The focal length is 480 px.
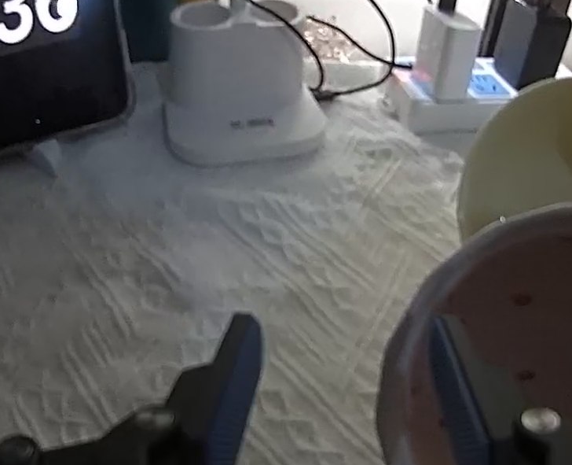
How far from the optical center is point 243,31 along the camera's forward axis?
276 millimetres

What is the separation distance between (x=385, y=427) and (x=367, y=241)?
12.6 cm

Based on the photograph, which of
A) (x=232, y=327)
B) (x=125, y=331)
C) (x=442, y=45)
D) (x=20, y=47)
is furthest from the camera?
(x=442, y=45)

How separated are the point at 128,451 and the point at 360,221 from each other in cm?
20.4

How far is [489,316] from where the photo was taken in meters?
0.171

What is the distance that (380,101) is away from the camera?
348 millimetres

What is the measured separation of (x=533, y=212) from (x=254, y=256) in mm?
142

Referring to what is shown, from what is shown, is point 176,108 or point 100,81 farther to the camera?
point 176,108

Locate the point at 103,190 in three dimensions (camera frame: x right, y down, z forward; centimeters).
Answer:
(-10.6, -2.3, 26.3)

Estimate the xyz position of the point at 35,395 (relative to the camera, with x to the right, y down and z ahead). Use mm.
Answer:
(-107, 69, 176)

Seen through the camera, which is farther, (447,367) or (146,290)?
(146,290)

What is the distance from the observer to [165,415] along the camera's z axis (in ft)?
0.266

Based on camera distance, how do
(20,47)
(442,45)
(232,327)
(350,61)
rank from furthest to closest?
(350,61), (442,45), (20,47), (232,327)

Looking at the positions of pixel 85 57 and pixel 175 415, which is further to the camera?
pixel 85 57

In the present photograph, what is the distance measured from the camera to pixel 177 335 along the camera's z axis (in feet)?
0.668

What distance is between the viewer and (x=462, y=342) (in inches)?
3.95

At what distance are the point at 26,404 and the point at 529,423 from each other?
0.186 meters

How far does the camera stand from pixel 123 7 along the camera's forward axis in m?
0.305

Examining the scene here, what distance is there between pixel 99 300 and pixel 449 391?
6.69 inches

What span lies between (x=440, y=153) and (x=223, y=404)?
0.263 m

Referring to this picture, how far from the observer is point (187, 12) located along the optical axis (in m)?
0.288

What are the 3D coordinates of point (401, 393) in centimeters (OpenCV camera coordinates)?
(3.3, 4.8, 13.4)

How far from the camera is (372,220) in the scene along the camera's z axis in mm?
261
